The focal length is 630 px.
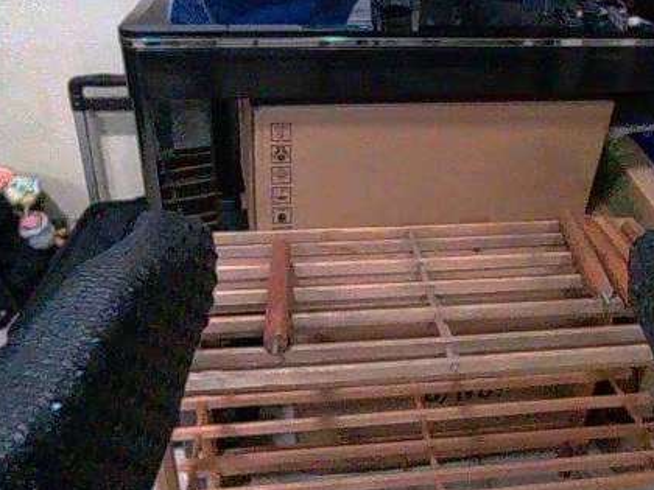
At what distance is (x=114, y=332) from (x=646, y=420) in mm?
860

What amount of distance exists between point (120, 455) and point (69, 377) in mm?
12

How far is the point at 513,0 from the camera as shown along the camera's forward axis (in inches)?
30.87

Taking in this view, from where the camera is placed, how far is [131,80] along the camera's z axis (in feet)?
2.12

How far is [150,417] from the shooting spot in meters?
0.08

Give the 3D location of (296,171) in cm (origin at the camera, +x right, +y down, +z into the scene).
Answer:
(-3.5, -8.7, 73.7)

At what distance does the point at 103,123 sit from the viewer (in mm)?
1355

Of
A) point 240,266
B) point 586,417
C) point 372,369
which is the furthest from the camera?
point 586,417

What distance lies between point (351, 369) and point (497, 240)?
0.895ft

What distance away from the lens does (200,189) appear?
780 mm

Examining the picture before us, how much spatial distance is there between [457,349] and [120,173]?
1053 mm

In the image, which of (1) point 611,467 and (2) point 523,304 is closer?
(2) point 523,304

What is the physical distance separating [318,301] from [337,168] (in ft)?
0.58

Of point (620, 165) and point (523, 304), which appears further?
point (620, 165)

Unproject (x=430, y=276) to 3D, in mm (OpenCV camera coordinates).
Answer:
(112, 33, 674)

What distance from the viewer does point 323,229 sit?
0.74m

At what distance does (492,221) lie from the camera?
80.8 centimetres

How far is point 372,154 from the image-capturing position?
0.74 m

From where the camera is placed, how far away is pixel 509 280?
2.151 feet

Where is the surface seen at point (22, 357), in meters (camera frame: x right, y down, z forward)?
(-0.031, 0.011, 0.068)

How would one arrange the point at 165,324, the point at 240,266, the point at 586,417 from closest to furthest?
the point at 165,324
the point at 240,266
the point at 586,417

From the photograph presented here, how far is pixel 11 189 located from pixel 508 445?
1.05 meters
